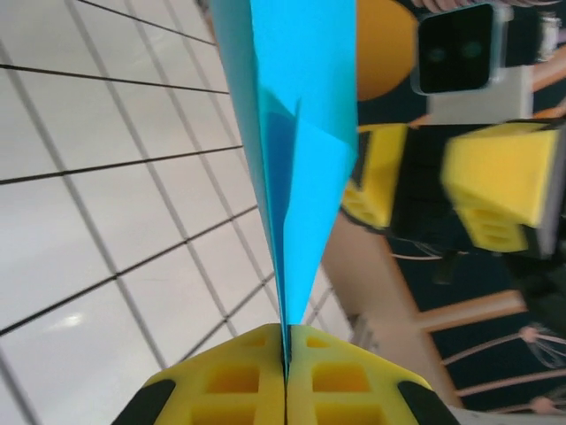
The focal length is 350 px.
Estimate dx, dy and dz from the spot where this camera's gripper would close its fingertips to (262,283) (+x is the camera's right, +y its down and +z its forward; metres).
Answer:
(-0.028, 0.062, 0.393)

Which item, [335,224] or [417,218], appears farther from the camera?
[335,224]

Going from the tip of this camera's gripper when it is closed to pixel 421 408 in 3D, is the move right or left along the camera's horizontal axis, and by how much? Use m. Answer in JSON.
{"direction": "right", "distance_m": 0.021}

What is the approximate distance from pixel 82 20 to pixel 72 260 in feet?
0.918

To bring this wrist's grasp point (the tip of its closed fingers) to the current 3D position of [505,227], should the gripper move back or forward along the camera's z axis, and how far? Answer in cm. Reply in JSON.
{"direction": "forward", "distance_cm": 3.8}

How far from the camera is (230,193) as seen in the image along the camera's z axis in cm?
50.4

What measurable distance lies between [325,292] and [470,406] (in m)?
0.394

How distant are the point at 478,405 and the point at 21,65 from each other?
2.946 ft

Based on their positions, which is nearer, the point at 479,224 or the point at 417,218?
the point at 479,224

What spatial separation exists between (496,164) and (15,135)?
0.333m

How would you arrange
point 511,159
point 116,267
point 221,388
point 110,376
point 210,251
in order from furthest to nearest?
1. point 210,251
2. point 116,267
3. point 110,376
4. point 511,159
5. point 221,388

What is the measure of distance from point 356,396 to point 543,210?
10.9 centimetres

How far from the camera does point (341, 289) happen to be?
0.756 metres

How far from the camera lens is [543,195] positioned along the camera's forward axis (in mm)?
120

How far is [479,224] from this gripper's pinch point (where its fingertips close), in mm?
95

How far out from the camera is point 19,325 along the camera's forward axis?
235 millimetres

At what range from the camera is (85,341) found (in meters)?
0.265

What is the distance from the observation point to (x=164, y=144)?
42.4 centimetres

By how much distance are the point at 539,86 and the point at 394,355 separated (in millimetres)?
564

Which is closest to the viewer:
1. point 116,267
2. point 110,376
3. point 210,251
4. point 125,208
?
point 110,376

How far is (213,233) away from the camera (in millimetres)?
440

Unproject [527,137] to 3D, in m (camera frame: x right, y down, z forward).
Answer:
(0.083, -0.026, 0.117)

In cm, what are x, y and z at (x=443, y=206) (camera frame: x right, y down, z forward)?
(8.9, -0.4, 19.1)

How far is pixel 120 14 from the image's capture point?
0.445 meters

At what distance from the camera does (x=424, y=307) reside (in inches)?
27.52

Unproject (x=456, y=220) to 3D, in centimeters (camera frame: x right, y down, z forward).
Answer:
(9.4, 0.3, 18.6)

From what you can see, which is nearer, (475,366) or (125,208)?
(125,208)
